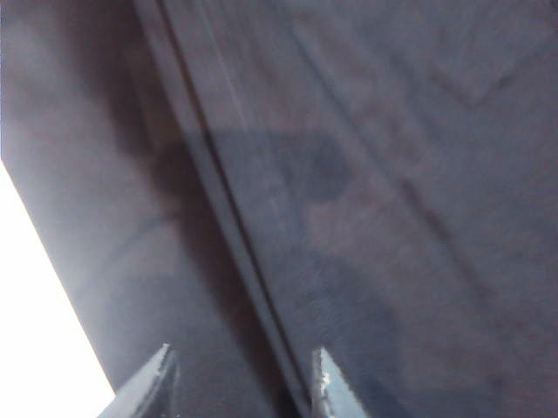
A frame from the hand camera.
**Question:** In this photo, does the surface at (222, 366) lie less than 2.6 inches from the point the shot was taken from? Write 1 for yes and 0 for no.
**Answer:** 0

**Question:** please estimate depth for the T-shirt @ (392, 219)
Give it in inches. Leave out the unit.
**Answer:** 7.3

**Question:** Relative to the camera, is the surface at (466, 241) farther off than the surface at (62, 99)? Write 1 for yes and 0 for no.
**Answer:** 0

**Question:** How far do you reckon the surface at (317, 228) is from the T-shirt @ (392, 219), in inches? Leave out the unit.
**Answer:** 1.4

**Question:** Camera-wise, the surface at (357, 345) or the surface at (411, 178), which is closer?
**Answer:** surface at (357, 345)

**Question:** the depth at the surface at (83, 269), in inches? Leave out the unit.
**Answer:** 7.4

